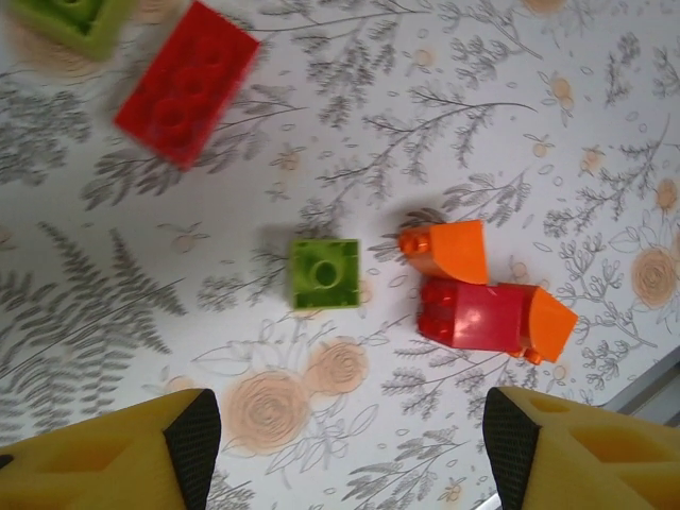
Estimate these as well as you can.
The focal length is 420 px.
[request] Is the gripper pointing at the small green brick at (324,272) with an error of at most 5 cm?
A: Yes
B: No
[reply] A
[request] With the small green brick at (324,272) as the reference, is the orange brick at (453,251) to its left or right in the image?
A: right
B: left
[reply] A
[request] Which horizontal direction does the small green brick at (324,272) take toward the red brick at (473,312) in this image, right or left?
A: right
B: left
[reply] A
